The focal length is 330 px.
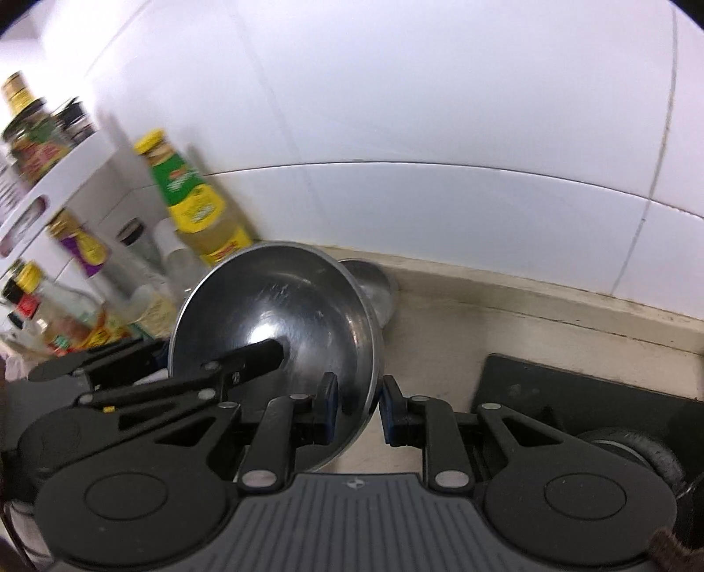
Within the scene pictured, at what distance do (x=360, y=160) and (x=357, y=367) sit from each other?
0.221 meters

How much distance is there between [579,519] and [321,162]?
330mm

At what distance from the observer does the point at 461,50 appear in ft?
0.530

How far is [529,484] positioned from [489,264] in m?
0.301

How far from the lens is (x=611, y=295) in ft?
0.865

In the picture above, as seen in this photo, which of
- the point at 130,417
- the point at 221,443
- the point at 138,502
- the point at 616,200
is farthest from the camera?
the point at 616,200

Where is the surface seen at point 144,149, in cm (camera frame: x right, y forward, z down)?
(-22.8, 27.3, -17.0)

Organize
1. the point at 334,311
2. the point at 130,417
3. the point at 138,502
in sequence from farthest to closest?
the point at 334,311
the point at 130,417
the point at 138,502

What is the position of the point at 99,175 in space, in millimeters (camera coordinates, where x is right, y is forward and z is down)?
(-487, 446, -248)

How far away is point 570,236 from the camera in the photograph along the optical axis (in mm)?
243

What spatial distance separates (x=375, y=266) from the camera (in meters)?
0.350

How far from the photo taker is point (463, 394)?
305 millimetres

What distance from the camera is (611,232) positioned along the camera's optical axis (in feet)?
0.700

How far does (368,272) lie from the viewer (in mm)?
356

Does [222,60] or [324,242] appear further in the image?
[324,242]

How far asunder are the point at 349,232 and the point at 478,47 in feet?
0.841

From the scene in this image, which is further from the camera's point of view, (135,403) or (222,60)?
(222,60)

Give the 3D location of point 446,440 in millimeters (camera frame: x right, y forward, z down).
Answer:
(22, 73, 33)

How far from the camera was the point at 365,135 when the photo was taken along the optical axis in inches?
10.16

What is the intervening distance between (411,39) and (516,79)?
0.077 metres

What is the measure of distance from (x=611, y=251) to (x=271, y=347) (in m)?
0.292

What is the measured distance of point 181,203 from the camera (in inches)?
13.00
